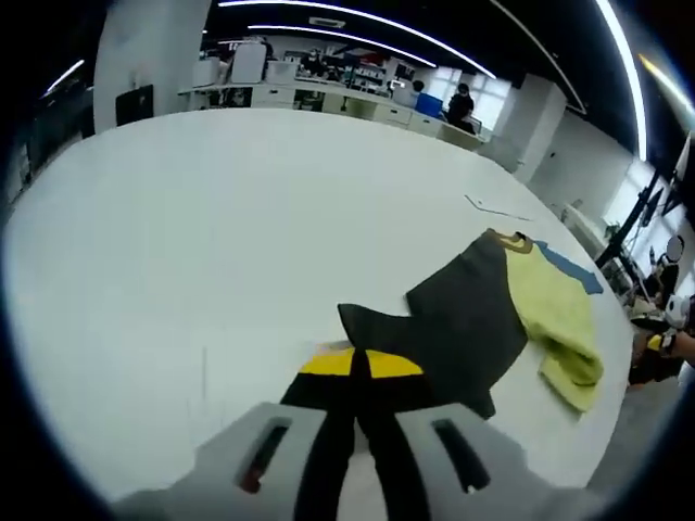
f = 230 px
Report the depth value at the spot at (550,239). 48.4 cm
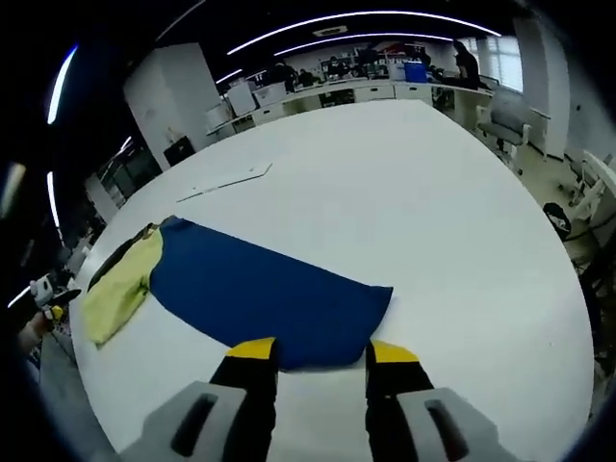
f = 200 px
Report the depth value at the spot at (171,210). 41.4 cm
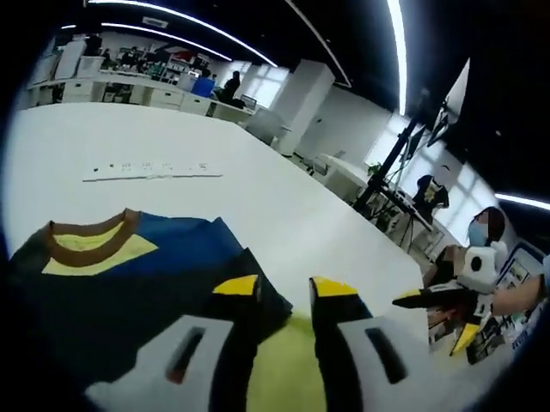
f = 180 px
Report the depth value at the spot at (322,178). 253.9 cm
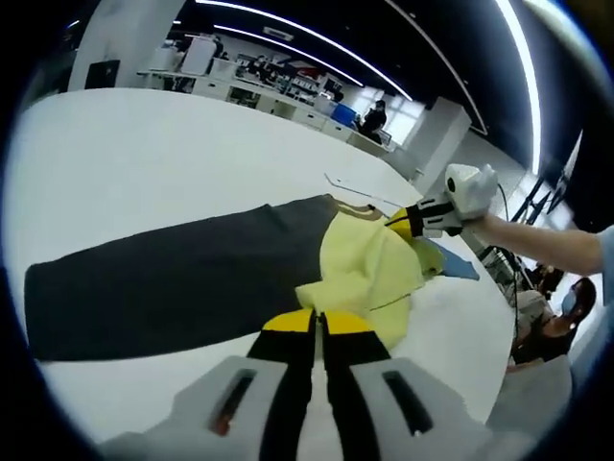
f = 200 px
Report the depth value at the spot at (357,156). 88.0 cm
